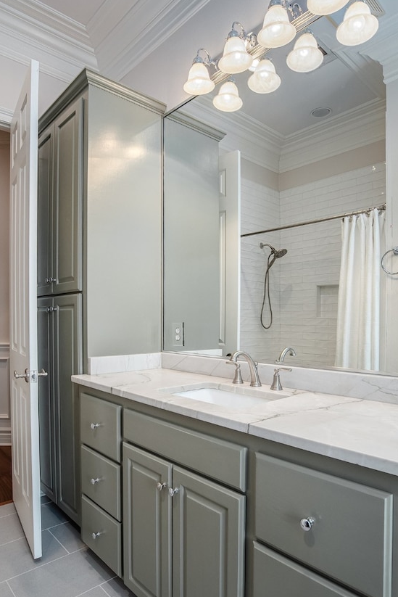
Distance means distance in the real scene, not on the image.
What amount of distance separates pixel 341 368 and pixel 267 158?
3.11ft

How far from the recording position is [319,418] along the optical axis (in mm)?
1067

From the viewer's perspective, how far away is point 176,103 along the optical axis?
7.24ft

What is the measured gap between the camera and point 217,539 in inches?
42.4

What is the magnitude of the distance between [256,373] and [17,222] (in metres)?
1.46

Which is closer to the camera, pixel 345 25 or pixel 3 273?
pixel 345 25

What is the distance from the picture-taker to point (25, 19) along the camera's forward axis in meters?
2.33

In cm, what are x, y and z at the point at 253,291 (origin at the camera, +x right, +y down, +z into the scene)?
(24, -3, 174)

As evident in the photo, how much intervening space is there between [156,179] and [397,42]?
1303mm

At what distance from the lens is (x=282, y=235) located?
1.61 meters

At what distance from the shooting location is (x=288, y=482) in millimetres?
910

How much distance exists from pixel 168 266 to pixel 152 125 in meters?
0.81

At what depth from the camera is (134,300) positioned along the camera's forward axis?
2079 millimetres

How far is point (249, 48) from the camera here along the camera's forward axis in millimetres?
1776

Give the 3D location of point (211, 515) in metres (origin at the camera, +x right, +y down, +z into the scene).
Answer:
(0.04, 0.63, 1.10)

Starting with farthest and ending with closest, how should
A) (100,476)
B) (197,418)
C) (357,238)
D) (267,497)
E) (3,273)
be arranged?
(3,273)
(100,476)
(357,238)
(197,418)
(267,497)

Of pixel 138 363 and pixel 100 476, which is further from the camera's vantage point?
pixel 138 363

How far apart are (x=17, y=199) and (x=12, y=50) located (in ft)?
3.39

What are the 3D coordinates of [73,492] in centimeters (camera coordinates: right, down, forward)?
(-66, 102, 196)

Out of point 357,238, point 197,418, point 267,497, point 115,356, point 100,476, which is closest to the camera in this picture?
point 267,497

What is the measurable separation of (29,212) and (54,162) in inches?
22.9

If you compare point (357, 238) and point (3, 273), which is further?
point (3, 273)

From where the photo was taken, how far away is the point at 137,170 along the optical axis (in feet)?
6.99
